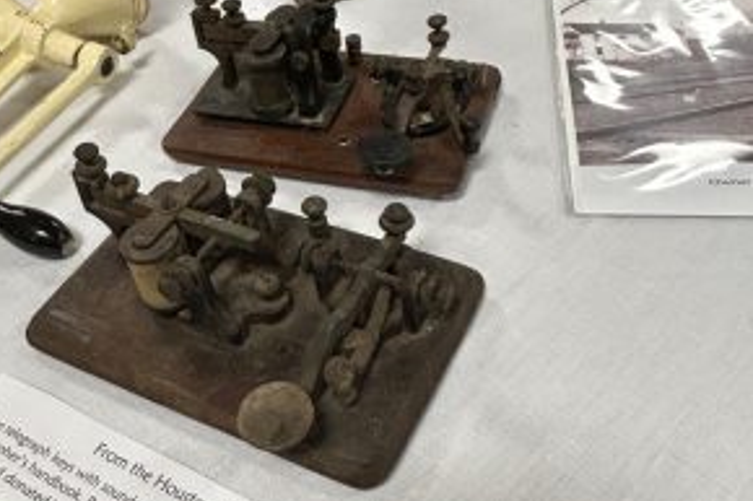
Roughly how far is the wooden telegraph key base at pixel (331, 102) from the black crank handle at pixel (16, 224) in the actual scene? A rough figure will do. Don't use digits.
twenty-one centimetres

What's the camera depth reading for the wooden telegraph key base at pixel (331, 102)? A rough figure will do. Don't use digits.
seventy-six centimetres

